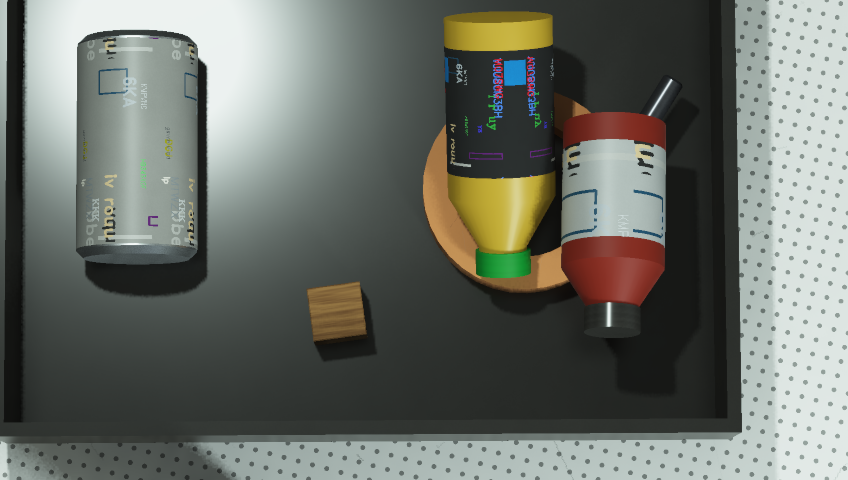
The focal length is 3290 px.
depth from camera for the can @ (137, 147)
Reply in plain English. About 1.77 m from the camera.
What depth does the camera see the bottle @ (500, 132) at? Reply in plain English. Roughly 1.75 m from the viewpoint.
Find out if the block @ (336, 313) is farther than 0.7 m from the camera Yep
